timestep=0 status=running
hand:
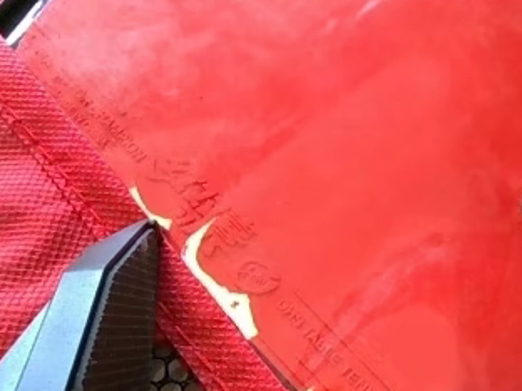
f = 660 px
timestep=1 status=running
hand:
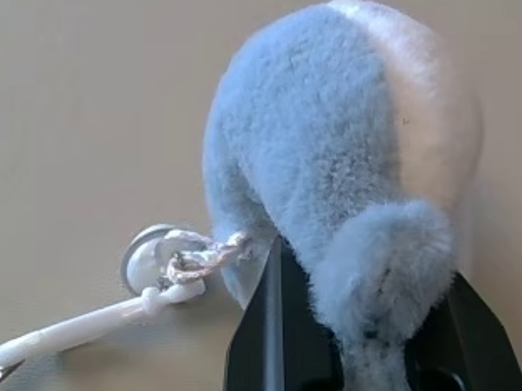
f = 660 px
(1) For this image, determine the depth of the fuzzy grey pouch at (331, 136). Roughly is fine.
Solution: approx. 0.10 metres
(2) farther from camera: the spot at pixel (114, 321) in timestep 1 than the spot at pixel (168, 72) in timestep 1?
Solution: no
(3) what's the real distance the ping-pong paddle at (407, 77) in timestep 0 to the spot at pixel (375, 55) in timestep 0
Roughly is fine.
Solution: approx. 0.01 metres
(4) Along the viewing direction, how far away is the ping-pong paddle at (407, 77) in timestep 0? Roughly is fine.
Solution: approx. 0.14 metres
